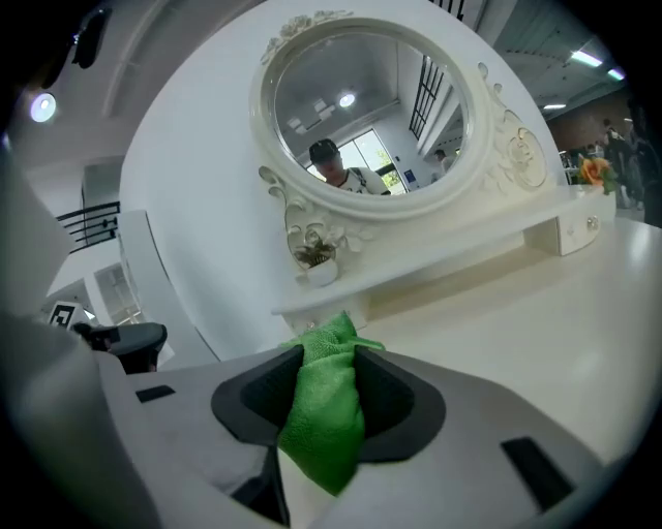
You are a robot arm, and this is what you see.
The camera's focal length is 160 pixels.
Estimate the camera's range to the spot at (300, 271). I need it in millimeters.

416 millimeters

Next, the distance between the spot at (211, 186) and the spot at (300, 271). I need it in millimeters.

473 millimeters

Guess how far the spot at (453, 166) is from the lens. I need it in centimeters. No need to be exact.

23 centimeters

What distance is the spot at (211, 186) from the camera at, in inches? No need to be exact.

18 inches

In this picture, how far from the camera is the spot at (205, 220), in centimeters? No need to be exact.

52 centimeters

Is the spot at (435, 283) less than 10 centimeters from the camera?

nope

